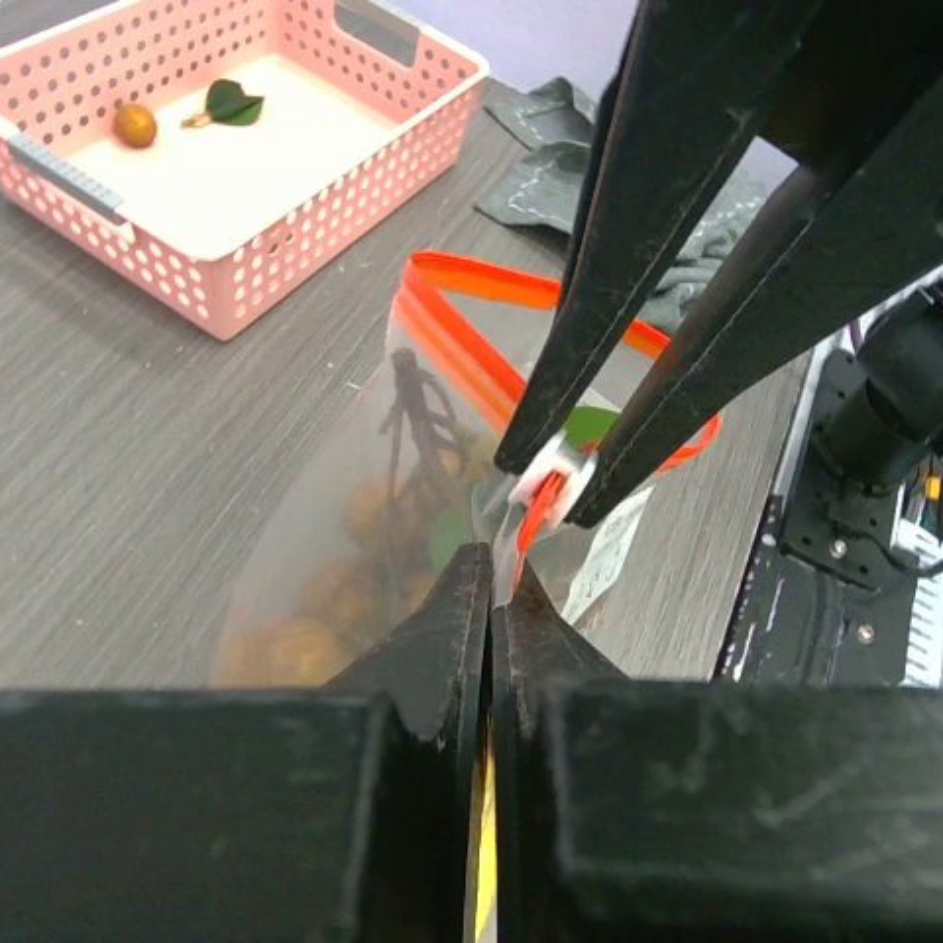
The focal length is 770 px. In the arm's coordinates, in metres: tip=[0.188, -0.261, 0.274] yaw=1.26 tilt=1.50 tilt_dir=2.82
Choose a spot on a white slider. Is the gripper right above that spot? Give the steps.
White slider: at (547, 466)
Where the gripper would land: (379, 825)
Offset right in the image ≈ 0.004 m
Offset up in the image ≈ 0.002 m
Image right, in the arm's axes = (cos(yaw), sin(yaw)) = (cos(1.26), sin(1.26)) = (0.306, 0.952)
Image up, in the arm's axes = (-sin(yaw), cos(yaw)) = (-0.952, 0.306)
Move = offset right · image right + offset up · image up = 0.004 · (0.306, 0.952) + 0.002 · (-0.952, 0.306) = (-0.001, 0.004) m
Goal = tip + move = (0.188, -0.261) + (-0.001, 0.004) = (0.187, -0.257) m
Length of the move = √((-0.001)² + 0.004²) = 0.004 m
Lined up (within 0.02 m)? 0.004 < 0.02, so yes
